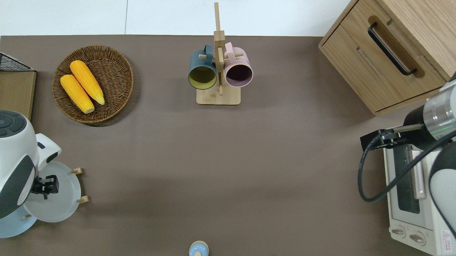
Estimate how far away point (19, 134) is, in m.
0.41
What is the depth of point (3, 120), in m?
0.41
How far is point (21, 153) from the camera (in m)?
0.43
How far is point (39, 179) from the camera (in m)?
0.60
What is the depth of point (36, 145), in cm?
48.1
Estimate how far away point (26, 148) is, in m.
0.44
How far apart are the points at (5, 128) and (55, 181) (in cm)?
26.5
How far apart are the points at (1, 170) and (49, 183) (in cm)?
23.7
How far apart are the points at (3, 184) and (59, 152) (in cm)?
19.7
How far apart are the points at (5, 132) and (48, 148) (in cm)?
16.8
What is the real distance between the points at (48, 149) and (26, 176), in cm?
14.8
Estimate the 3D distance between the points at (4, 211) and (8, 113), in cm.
16.2
